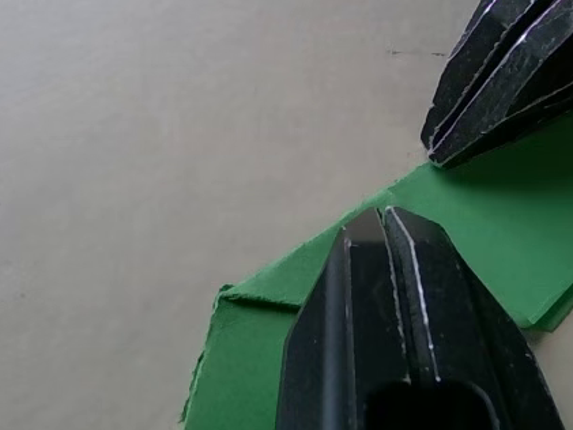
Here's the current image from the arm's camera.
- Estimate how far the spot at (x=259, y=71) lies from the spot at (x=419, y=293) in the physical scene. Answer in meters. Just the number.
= 0.081
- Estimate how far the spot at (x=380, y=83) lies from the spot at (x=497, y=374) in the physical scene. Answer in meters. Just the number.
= 0.082
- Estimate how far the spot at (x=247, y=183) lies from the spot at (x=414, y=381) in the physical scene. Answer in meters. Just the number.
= 0.065
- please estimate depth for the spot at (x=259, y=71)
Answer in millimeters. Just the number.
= 130
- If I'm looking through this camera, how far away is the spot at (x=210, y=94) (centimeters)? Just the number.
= 12.8
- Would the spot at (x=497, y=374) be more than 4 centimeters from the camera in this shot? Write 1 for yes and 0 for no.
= 1
